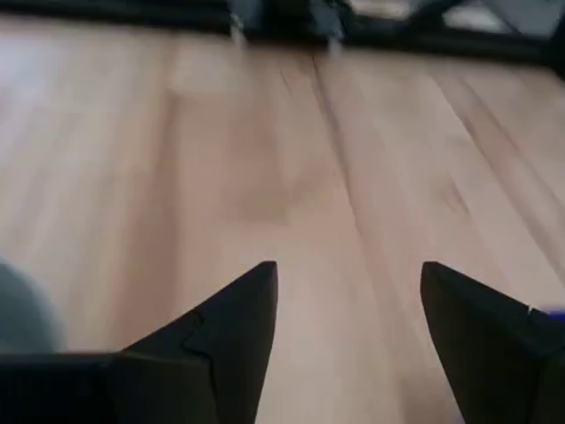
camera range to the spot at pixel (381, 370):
7.5 in.
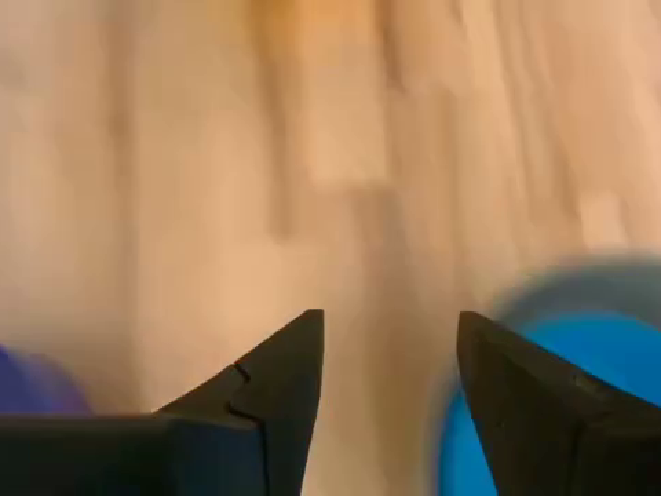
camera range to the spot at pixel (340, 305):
8.9 in.
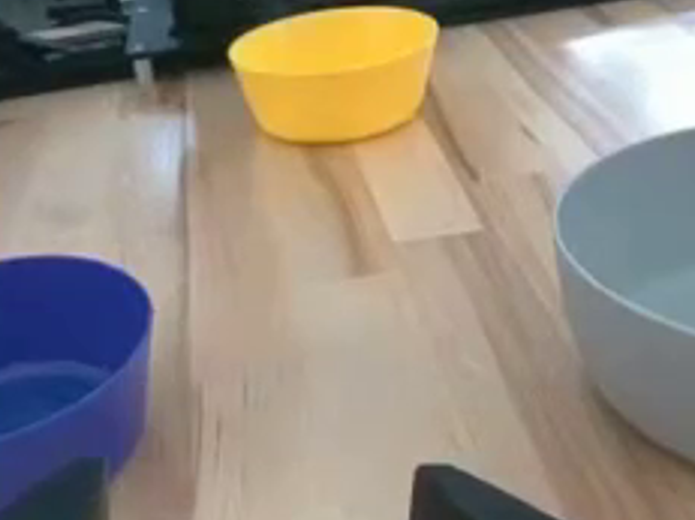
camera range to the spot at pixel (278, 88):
21.8 in.
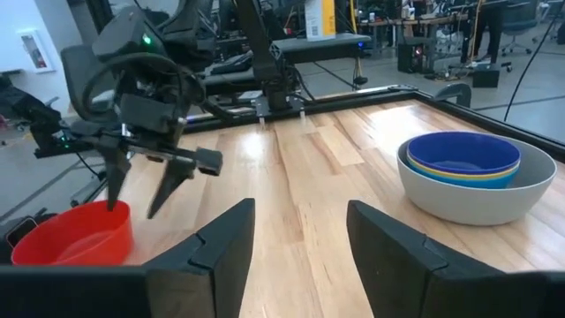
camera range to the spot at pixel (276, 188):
17.9 in.
